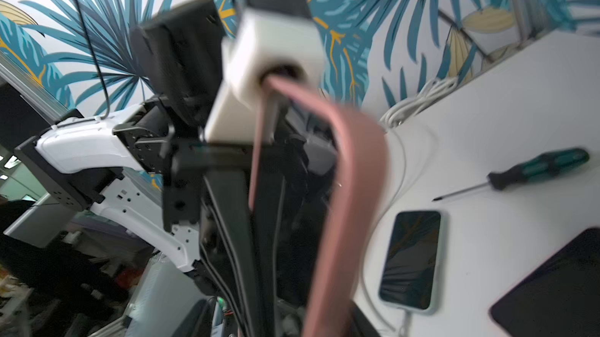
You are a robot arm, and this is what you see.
Please report the distance between the fingertips and the screwdriver at (x=550, y=164). Tell me briefly.
Around 42.7 cm to the screwdriver at (x=550, y=164).
Is the phone at (x=407, y=288) less than 50 cm away from the gripper tips or not? (yes/no)
Yes.
